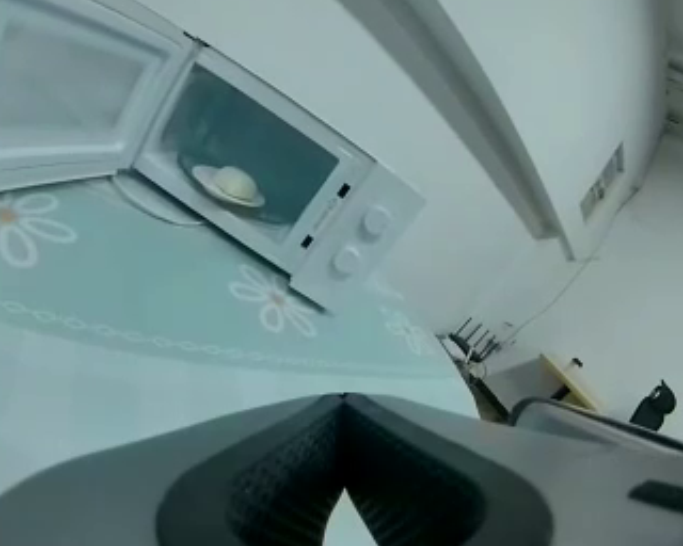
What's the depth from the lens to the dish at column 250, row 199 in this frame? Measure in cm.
approx. 53.9 centimeters
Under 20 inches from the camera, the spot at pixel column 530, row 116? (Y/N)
N
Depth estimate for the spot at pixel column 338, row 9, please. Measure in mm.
approx. 709 millimeters
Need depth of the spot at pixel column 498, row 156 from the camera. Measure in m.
approx. 1.363 meters
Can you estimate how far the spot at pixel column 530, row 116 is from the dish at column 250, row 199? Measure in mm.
approx. 1192 millimeters
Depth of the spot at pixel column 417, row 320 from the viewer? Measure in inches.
approx. 33.8 inches
